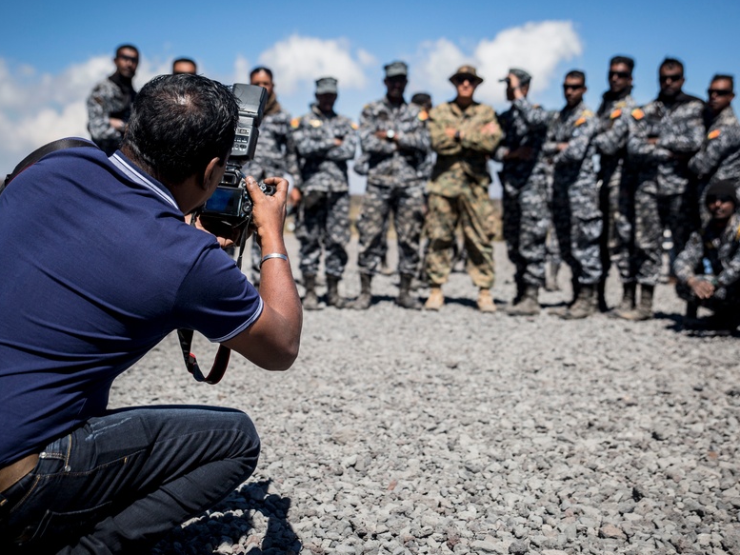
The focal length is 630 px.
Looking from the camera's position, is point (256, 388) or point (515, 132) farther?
point (515, 132)

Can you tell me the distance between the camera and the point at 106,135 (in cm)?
664

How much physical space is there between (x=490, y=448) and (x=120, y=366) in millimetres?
2287

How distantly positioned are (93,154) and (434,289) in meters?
6.35

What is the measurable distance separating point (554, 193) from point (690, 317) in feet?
6.86

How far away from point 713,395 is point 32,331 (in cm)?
446

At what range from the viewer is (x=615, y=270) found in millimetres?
14255

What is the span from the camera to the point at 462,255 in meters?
12.4

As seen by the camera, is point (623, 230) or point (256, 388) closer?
point (256, 388)

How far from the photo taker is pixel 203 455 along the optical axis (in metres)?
2.12

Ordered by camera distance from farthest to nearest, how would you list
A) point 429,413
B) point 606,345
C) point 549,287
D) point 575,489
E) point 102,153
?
point 549,287 → point 606,345 → point 429,413 → point 575,489 → point 102,153

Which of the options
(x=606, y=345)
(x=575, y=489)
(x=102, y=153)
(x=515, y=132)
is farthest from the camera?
(x=515, y=132)

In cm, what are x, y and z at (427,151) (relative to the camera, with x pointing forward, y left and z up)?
(780, -71, 154)

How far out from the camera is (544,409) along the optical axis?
4176 millimetres

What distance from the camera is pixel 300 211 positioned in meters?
8.29

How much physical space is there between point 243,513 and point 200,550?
0.31 metres

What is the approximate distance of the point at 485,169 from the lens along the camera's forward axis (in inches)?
300

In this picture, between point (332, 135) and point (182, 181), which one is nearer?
point (182, 181)

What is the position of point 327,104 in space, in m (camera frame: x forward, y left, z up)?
(7.64, 0.51, 2.08)

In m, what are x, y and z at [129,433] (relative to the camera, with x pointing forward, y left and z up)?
(1.95, 0.74, -0.48)

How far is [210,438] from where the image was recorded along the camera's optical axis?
2.14 meters

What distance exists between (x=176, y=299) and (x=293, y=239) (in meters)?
18.2

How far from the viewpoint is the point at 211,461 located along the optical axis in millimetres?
2157
